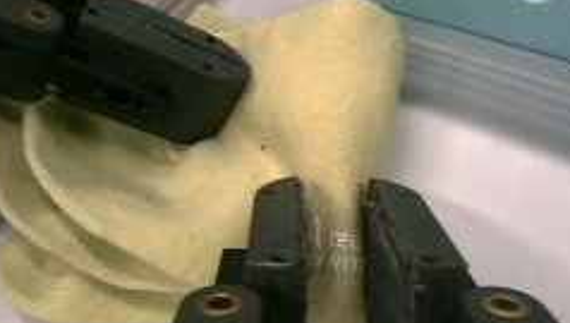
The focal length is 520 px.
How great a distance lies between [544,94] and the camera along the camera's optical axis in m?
0.13

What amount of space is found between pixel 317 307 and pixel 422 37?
3.65 inches

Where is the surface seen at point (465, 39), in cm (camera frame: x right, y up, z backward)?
(5.0, 3.4, -14.5)

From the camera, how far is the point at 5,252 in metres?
0.11

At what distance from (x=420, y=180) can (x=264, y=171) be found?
0.128 ft

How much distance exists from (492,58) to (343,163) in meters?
0.07

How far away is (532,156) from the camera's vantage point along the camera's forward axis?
11.8 cm

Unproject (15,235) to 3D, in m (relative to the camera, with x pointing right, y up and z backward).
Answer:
(-0.060, -0.017, -0.116)

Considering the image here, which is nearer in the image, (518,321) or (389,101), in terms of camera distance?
(518,321)

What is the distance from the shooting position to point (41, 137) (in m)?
0.12

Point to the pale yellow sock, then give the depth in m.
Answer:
[262, 142], 0.110 m

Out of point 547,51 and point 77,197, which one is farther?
point 547,51

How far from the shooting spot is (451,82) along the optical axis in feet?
0.45

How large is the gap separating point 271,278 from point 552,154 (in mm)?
81

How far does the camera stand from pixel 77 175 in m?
0.10

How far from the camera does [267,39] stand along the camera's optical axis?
11.5 centimetres

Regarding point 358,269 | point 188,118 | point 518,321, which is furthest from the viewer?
point 188,118

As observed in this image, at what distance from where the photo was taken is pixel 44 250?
0.10m
